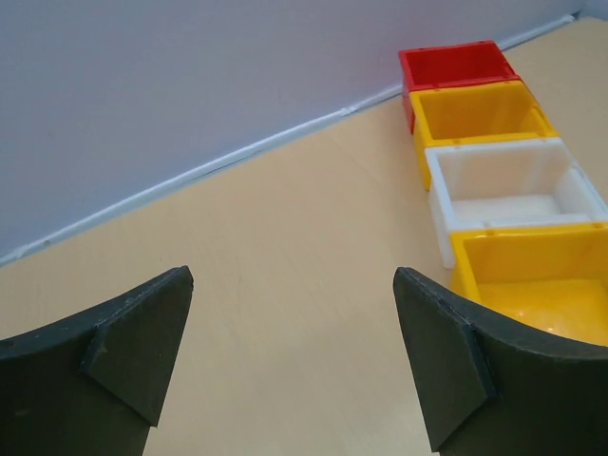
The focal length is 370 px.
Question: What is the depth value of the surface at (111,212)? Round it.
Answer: around 0.54 meters

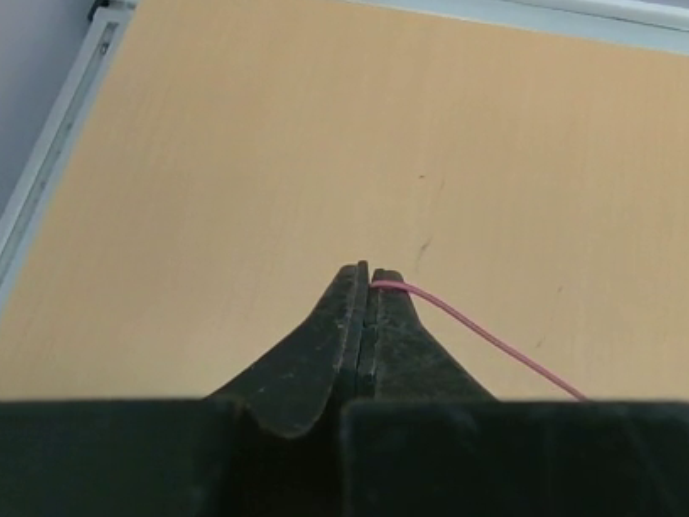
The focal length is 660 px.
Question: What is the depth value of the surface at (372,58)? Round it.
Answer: around 0.41 meters

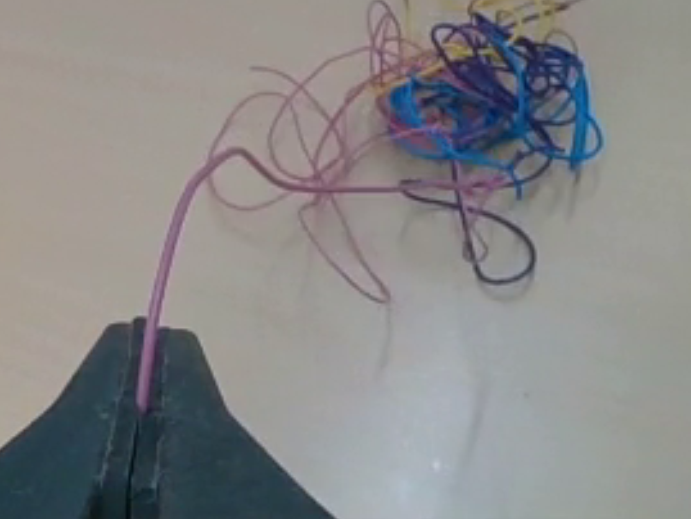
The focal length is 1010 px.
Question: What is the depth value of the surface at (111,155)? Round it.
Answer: around 0.44 meters

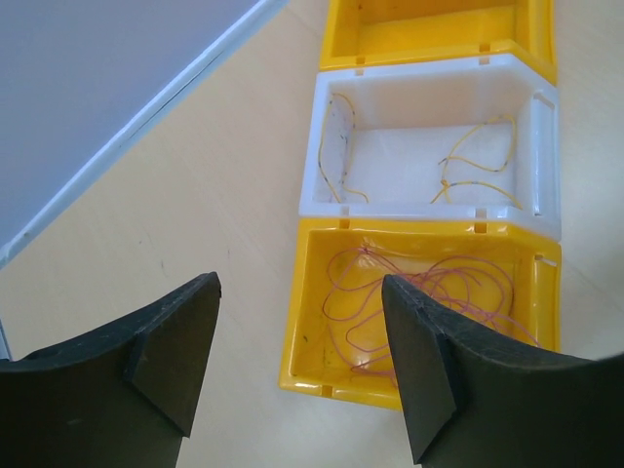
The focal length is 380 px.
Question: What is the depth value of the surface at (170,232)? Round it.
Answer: around 0.41 meters

